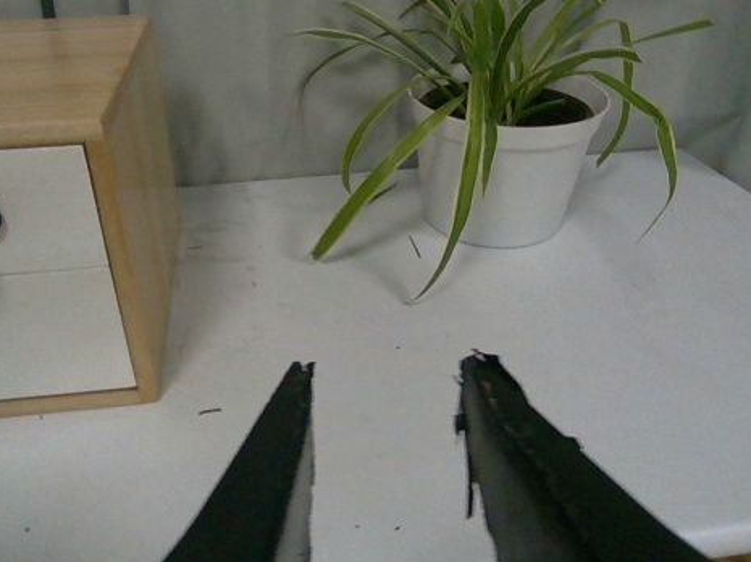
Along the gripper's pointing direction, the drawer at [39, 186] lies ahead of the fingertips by 9.6 inches.
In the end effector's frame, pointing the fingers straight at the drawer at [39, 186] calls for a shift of 6.1 inches left and 3.5 inches down.
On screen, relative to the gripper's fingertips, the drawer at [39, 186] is higher.
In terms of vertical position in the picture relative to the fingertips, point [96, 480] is further down.
